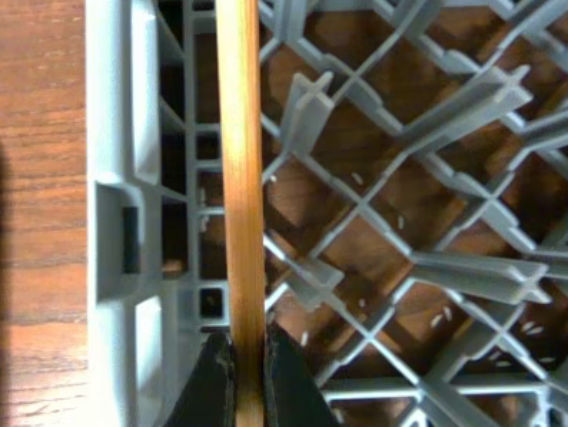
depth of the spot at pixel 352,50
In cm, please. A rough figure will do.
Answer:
21 cm.
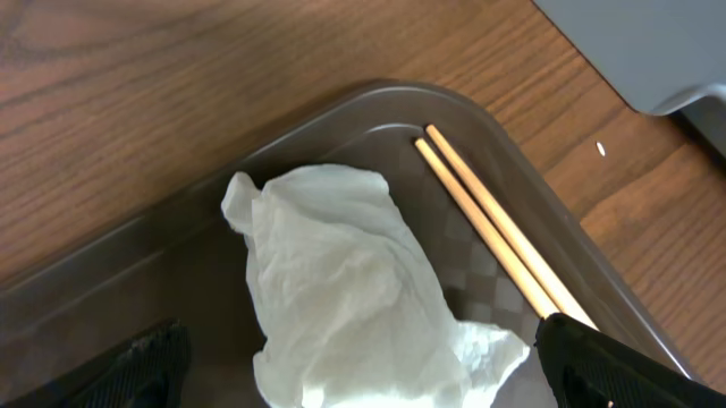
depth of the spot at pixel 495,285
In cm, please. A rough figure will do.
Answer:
15 cm.
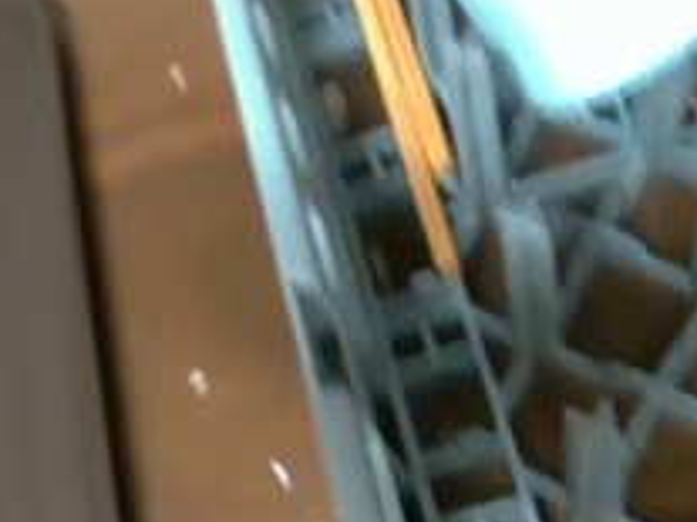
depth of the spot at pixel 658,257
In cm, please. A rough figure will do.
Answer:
35 cm.
